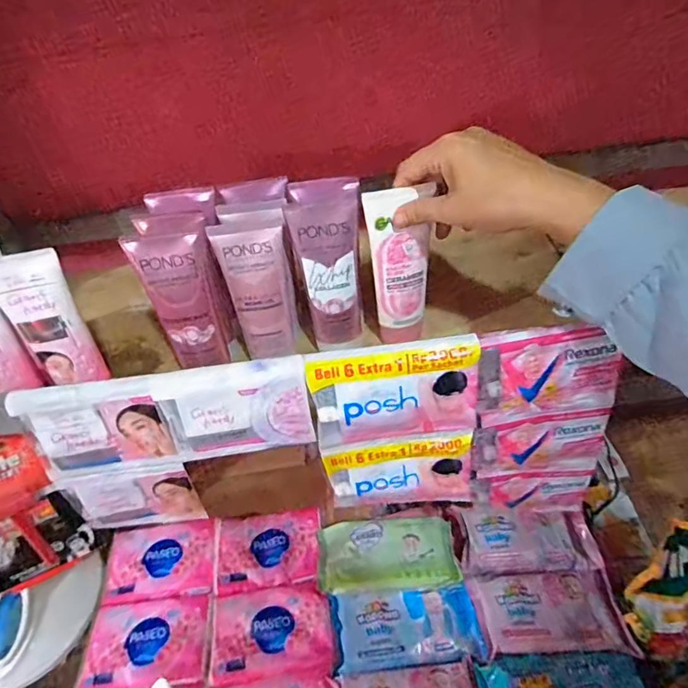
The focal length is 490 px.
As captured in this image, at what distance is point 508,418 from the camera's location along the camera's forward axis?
409 mm

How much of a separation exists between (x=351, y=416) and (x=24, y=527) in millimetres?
307

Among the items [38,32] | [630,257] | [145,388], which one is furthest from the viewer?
[38,32]

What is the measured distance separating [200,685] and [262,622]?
9.9 cm

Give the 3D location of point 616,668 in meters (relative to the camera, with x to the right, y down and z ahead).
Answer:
(0.312, 0.372, 0.565)

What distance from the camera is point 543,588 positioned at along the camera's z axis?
24.90 inches

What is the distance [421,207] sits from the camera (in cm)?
37.7

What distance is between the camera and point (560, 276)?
0.329 m

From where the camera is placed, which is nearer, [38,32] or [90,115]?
[38,32]

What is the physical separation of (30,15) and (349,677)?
2.668 feet

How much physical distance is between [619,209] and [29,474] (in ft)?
1.617

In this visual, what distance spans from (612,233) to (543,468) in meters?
0.242

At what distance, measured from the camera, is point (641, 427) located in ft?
2.816

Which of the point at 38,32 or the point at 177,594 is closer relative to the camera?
the point at 38,32

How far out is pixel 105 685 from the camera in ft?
2.021

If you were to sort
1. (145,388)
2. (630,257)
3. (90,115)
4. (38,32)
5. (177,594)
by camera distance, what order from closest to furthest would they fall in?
(630,257) → (145,388) → (38,32) → (90,115) → (177,594)

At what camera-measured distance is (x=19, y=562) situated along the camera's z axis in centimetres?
45.0

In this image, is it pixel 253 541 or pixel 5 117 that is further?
pixel 253 541

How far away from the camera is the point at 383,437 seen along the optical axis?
0.414m

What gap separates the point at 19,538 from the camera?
0.441m

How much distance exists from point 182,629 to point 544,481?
1.689 ft

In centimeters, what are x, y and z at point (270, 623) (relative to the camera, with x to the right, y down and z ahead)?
(-9.8, 37.3, 65.8)

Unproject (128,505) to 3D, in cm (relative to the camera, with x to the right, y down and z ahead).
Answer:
(-19.2, 14.4, 44.0)
